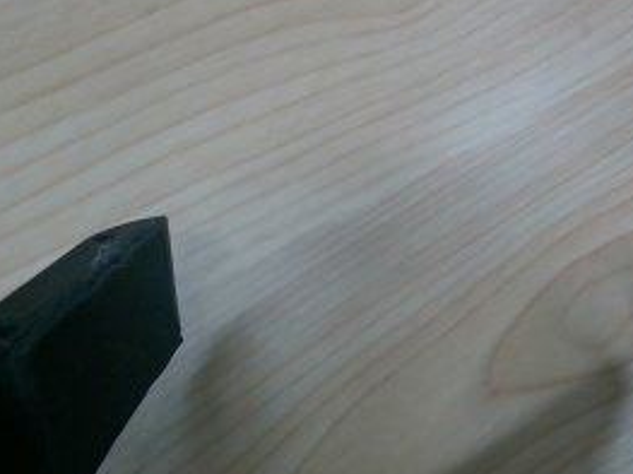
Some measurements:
The distance between the lens and the point at <56, 205> is 129 millimeters.
The image puts the point at <631, 109> at a depth of 124 millimeters.
Along the camera's viewing axis, the point at <374, 347> is 107 millimeters out.
